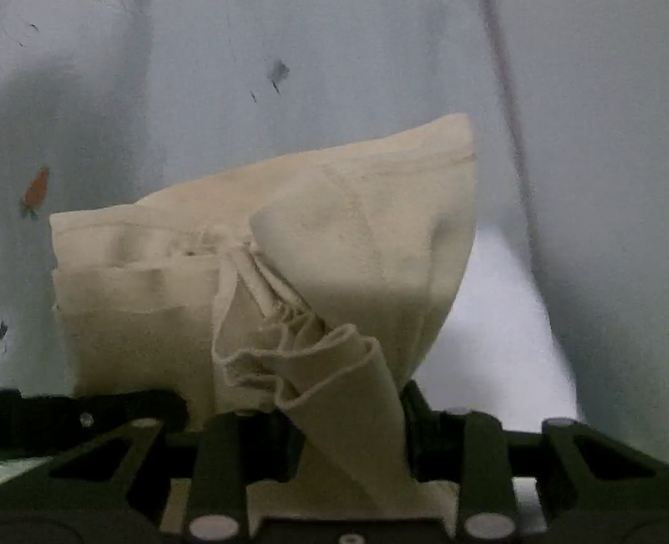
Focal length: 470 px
Which is at less depth: the spot at column 624, row 31 or the spot at column 151, row 64? Answer: The spot at column 624, row 31.
Depth reading at the spot at column 14, row 238? Answer in millimeters. Answer: Approx. 461 mm.
Depth of the spot at column 146, row 85 from the viewer? Answer in millimeters. Answer: Approx. 429 mm.
Under 280 mm from the camera, the spot at column 43, row 181? Reply YES or NO. Answer: NO.
190 mm: is the spot at column 57, row 116 farther than that from the camera? Reply YES or NO. Answer: YES.
